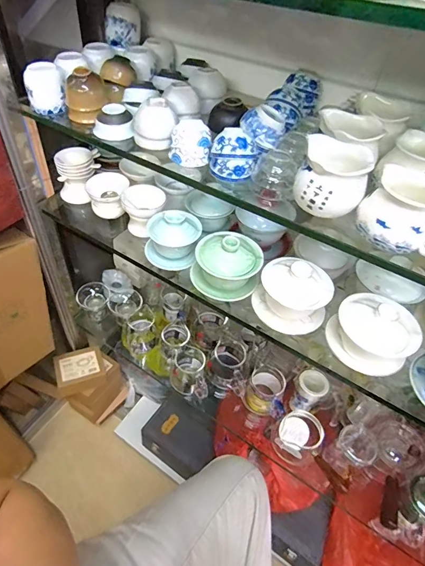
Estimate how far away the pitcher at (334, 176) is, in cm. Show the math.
Edge pixels: (344, 141), (320, 218)
Real span ~ 8.8 cm
Apparent span = sqrt((344 - 320)**2 + (218 - 141)**2) = 81 px
Focal length ~ 360 px
Depth = focal length * real span / apparent span = 360 * 8.8 / 81 = 39.1 cm
